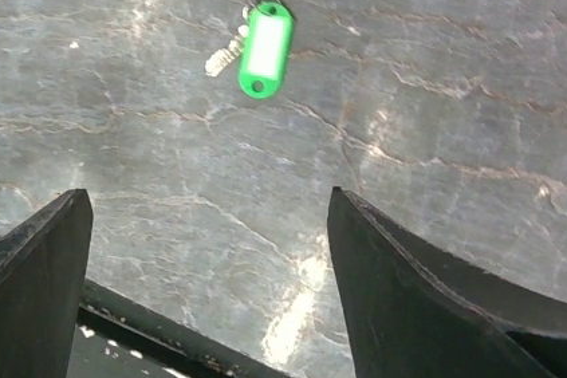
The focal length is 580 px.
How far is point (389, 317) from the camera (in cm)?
9.8
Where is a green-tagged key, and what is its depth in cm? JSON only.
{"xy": [271, 19], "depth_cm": 29.2}
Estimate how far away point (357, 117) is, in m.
0.296
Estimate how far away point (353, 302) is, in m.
0.123
